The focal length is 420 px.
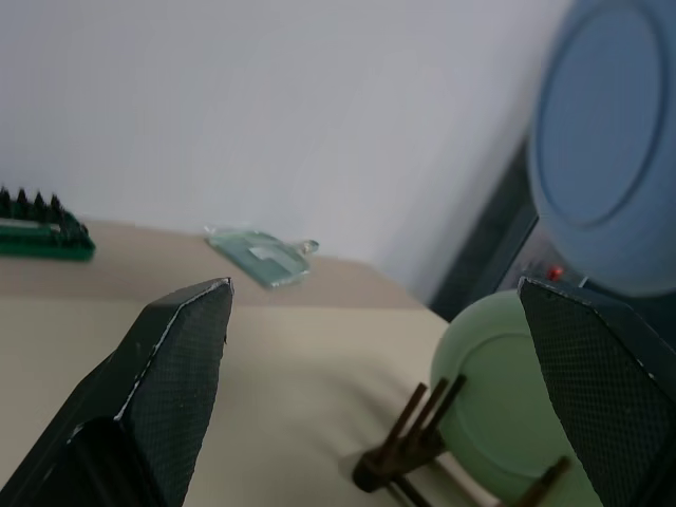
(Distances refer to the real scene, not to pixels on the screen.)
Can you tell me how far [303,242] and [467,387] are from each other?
20.90 inches

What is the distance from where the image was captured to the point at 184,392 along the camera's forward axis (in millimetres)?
74

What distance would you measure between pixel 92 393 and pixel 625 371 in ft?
0.269

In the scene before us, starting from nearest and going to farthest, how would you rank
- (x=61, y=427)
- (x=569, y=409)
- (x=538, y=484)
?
(x=61, y=427), (x=569, y=409), (x=538, y=484)

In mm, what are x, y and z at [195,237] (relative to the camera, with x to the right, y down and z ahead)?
(-235, -32, 688)

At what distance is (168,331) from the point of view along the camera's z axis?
0.228 feet

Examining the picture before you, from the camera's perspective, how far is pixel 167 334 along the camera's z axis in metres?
0.069

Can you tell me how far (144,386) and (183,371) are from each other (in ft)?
0.040

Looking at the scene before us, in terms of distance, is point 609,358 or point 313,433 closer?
point 609,358

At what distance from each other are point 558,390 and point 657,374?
0.087 ft

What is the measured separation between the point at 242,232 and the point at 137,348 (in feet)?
2.312

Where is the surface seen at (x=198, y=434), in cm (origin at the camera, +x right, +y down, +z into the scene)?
(-2.7, 3.5, 8.0)

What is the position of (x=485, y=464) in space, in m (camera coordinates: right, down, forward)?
(0.126, 0.178, 0.353)

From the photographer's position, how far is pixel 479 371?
35.8cm

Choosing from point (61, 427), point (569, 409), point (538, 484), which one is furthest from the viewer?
point (538, 484)

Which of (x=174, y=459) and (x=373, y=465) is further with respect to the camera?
(x=373, y=465)

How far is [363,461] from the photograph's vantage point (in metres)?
0.333

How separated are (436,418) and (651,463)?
0.326 m

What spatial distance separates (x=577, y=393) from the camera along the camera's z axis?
0.256 feet

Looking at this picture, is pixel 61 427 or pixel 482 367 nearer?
pixel 61 427

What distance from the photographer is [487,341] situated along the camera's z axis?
13.88 inches

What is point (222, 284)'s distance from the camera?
97 mm

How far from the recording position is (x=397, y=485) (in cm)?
33.8
